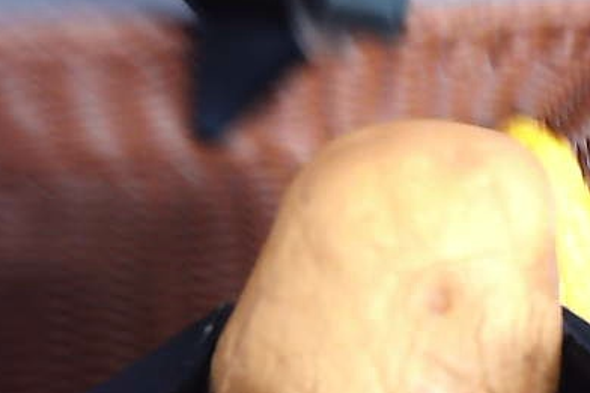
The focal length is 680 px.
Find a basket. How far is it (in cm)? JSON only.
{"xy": [68, 225], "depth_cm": 26.2}
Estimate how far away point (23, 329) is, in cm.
24.7
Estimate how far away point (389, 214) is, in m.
0.10
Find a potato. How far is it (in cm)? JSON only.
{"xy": [386, 360], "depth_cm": 9.4}
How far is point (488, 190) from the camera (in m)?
0.11
